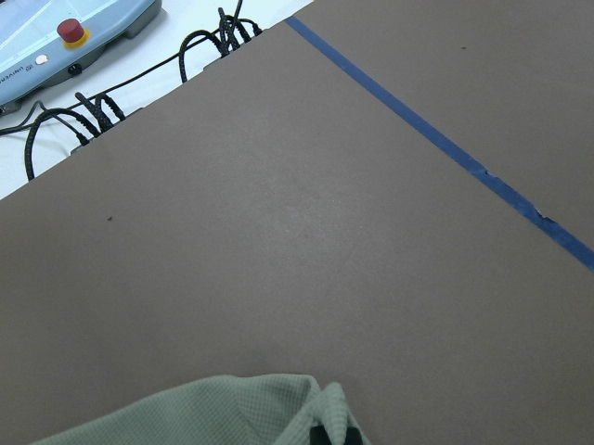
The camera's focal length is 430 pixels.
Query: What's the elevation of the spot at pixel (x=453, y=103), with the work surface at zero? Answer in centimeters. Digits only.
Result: 0.0
